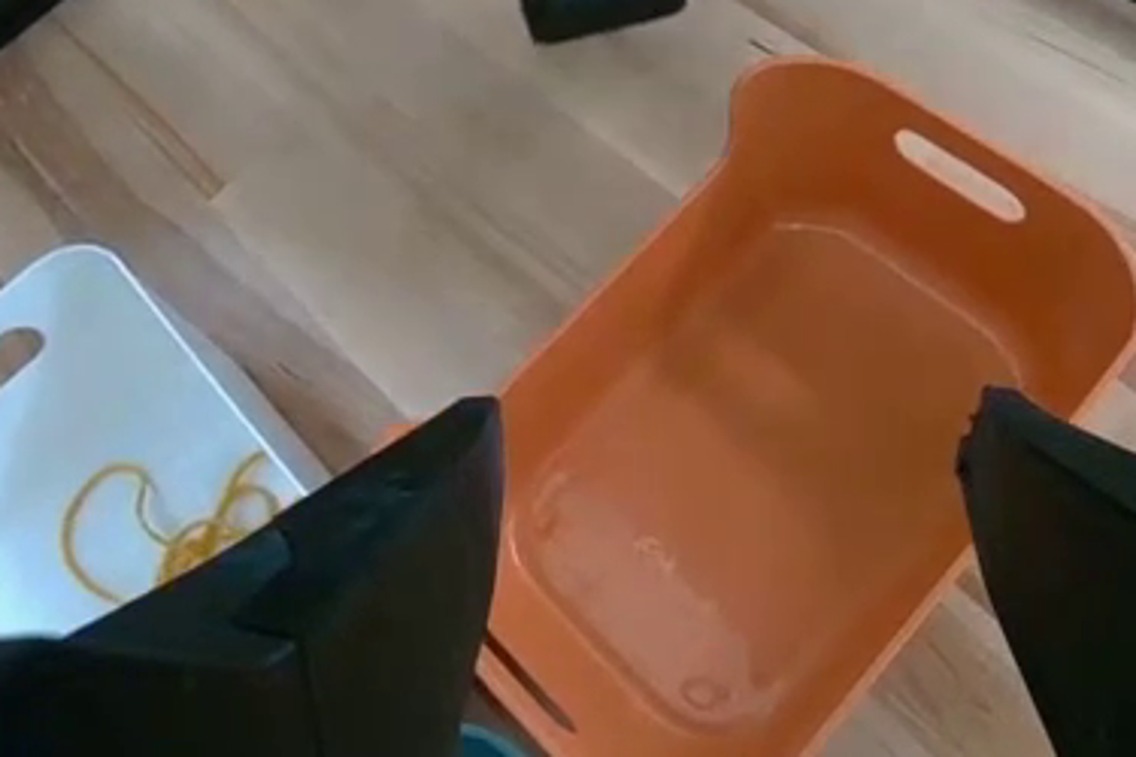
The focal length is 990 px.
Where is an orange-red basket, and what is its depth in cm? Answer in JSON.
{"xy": [816, 419], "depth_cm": 34.4}
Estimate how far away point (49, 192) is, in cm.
45.6
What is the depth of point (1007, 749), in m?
0.293
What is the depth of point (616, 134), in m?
0.416
